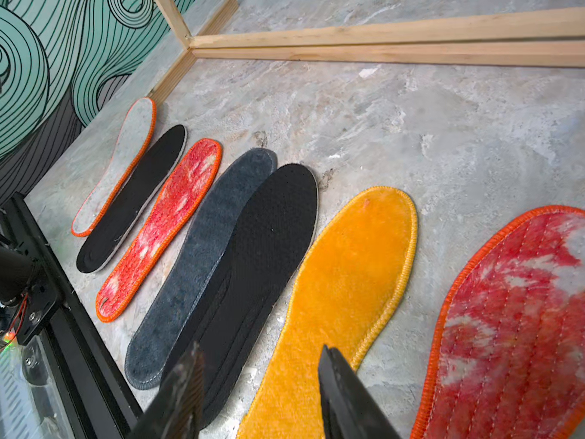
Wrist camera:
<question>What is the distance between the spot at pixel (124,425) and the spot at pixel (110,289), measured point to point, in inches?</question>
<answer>Around 5.5 in.</answer>
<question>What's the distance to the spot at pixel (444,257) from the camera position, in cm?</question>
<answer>Looks like 22.7 cm.</answer>
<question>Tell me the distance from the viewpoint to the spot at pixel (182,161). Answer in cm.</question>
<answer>It's about 38.5 cm away.</answer>
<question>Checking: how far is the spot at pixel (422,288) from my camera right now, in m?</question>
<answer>That's 0.222 m.</answer>
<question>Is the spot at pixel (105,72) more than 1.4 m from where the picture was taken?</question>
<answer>No.</answer>
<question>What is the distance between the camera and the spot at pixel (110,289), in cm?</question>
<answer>Somewhere near 31.8 cm.</answer>
